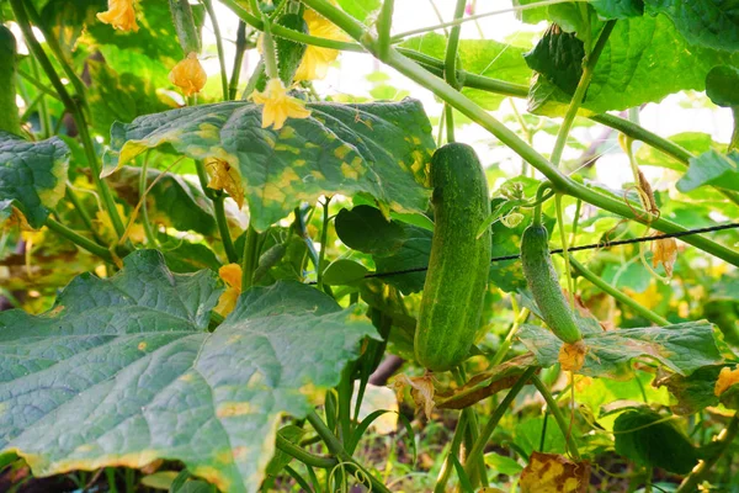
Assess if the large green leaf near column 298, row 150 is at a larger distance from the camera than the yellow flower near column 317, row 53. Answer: Nope
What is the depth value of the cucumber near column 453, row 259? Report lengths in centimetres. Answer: Depth: 64.4 cm.
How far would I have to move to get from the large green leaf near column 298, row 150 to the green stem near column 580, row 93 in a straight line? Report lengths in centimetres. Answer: Roughly 20.0 cm.
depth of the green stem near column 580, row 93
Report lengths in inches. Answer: Somewhere near 25.9 in.
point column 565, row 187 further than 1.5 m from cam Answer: Nope
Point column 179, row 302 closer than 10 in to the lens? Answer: Nope
